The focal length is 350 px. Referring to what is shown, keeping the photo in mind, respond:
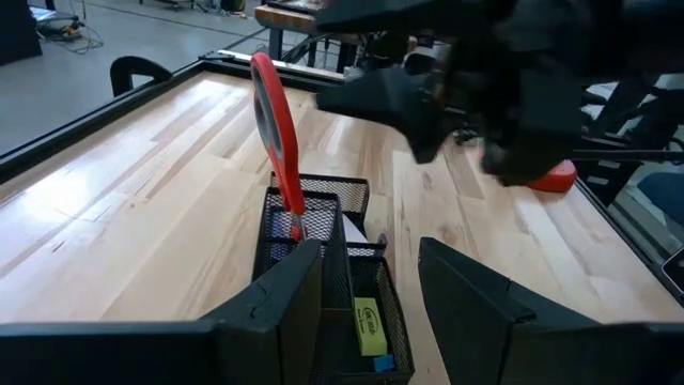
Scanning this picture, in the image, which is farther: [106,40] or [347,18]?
[106,40]

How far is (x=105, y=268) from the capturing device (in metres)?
0.287

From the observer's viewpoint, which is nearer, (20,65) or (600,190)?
(600,190)

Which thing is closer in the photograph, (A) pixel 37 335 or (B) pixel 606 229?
(A) pixel 37 335

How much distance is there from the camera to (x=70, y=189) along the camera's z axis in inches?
14.14

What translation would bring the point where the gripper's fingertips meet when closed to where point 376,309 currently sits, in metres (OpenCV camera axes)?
(0.018, 0.079, 0.188)

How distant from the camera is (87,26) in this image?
3505mm

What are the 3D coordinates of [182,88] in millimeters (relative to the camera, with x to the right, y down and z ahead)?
(-300, -199, 638)

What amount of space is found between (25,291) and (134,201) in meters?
0.124

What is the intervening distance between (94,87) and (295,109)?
8.963 ft

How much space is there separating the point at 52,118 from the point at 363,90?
2680 mm

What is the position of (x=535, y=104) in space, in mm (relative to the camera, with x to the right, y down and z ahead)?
(97, -46, 174)

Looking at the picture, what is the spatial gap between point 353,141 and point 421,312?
0.332m

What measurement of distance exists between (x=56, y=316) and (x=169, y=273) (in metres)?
0.078

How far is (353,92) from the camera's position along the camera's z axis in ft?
0.749

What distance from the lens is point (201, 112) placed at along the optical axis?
56.5 cm

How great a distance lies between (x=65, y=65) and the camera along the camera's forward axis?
2799mm

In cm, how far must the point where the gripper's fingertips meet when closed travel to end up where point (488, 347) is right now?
4.8

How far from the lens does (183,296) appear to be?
0.914 ft

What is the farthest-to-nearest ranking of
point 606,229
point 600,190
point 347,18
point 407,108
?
1. point 600,190
2. point 606,229
3. point 407,108
4. point 347,18

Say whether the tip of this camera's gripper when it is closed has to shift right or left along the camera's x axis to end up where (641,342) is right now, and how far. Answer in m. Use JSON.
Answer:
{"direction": "right", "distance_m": 0.022}

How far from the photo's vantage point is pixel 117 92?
60.7cm

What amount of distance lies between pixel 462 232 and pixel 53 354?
419 mm

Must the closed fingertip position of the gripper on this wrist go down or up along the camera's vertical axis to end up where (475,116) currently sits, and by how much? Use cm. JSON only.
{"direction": "up", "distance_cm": 6.7}

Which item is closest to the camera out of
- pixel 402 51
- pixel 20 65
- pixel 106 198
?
pixel 106 198

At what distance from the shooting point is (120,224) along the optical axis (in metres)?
0.331

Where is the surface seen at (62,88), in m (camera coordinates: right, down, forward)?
(-2.045, -0.778, 2.485)
